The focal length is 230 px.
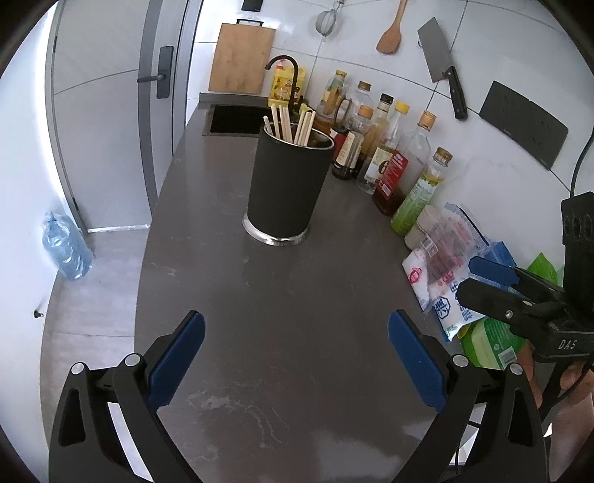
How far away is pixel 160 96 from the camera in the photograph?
0.787m

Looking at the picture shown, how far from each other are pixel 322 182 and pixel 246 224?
0.140m

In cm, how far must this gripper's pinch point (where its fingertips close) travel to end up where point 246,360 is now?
14.6

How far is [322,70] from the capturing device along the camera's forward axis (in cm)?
81.2

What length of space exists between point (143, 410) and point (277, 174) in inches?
10.95

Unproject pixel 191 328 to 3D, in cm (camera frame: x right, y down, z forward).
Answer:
(-4.9, 3.7, 9.3)

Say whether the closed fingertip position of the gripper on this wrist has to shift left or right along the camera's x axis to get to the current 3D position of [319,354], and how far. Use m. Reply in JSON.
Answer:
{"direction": "right", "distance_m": 0.026}

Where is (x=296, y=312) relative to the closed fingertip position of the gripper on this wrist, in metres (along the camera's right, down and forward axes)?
(-0.003, 0.047, 0.158)

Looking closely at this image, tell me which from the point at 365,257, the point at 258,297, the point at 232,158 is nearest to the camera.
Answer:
the point at 258,297

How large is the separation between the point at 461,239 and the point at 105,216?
5.970 ft

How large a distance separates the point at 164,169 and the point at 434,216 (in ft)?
4.370

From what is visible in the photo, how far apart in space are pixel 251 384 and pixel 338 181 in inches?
19.55

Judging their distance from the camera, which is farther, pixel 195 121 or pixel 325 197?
pixel 195 121

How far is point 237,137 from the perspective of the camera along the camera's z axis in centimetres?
62.0

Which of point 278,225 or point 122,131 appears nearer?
point 278,225

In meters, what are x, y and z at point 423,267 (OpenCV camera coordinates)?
(0.212, 0.032, 0.346)

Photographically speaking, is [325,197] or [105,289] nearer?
[325,197]

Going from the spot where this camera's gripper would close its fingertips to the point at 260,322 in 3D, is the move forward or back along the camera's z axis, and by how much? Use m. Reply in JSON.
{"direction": "forward", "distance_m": 0.136}

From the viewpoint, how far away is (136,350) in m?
0.197

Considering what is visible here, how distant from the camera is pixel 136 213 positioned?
1.258m

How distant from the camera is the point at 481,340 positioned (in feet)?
0.877

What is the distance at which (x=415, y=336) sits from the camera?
3.29 inches

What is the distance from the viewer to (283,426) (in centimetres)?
18.7

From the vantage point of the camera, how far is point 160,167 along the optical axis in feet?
3.581

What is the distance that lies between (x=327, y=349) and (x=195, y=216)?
29.4cm

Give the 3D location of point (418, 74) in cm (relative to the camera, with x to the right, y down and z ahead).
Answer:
(29.2, -42.2, 37.9)

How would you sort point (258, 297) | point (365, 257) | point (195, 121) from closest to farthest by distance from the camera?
point (258, 297) < point (365, 257) < point (195, 121)
